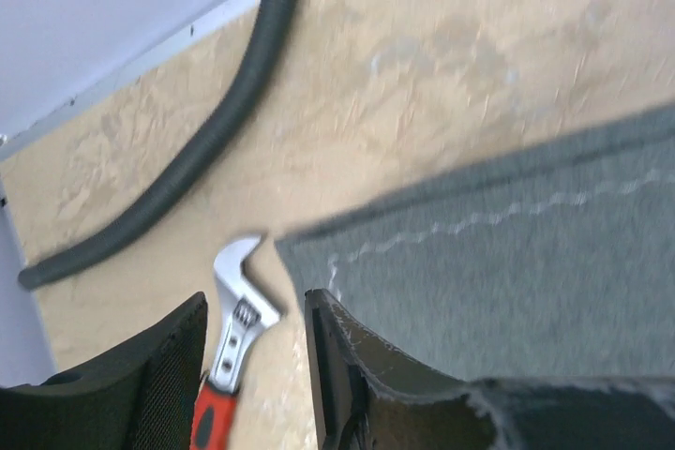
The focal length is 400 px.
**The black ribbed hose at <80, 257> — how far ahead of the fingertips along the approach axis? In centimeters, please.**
13.2 cm more.

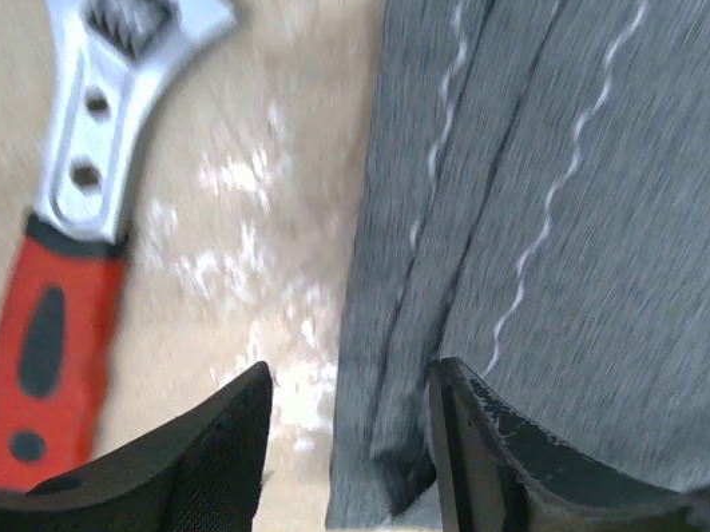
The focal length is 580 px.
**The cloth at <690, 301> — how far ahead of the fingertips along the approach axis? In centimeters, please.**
4.5 cm more.

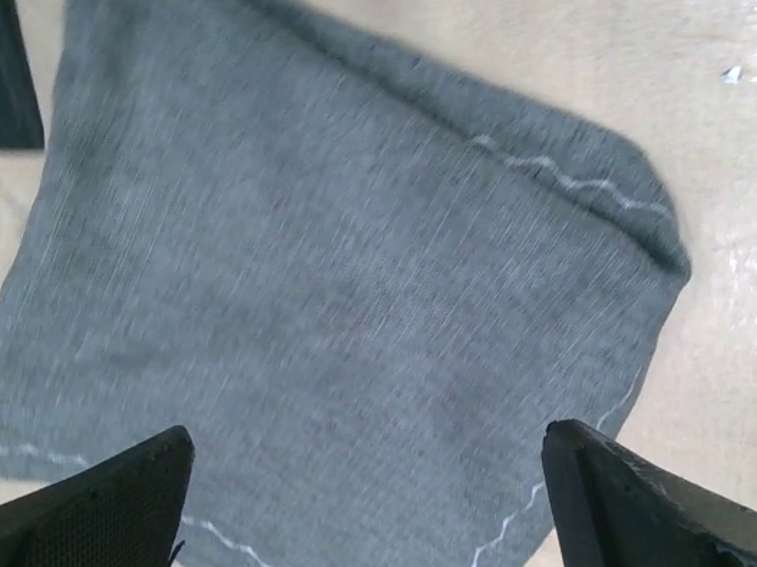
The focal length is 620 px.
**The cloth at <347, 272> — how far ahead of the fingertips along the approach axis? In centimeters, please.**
9.4 cm more.

